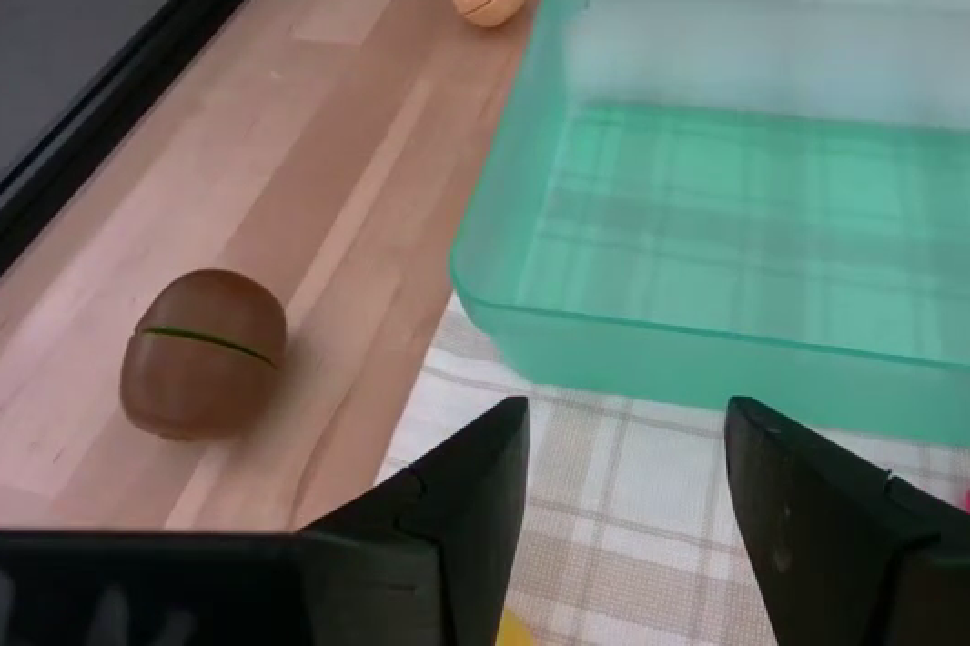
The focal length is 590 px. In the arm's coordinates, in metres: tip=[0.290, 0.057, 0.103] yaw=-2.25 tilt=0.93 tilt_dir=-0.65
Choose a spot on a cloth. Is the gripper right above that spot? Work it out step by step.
Cloth: at (632, 572)
Spot straight below the gripper: (609, 556)
Offset right in the image ~ 0.007 m
Offset up in the image ~ -0.006 m
Image right, in the arm's axes = (cos(yaw), sin(yaw)) = (cos(-2.25), sin(-2.25)) = (-0.628, -0.778)
Image up, in the arm's axes = (-sin(yaw), cos(yaw)) = (0.778, -0.628)
Move = offset right * image right + offset up * image up = 0.007 * (-0.628, -0.778) + (-0.006) * (0.778, -0.628) = (-0.009, -0.002) m
Goal = tip + move = (0.290, 0.057) + (-0.009, -0.002) = (0.281, 0.055) m
Length of the move = sqrt((-0.009)**2 + (-0.002)**2) = 0.009 m
Lined up (within 0.02 m)? 0.009 < 0.02, so yes
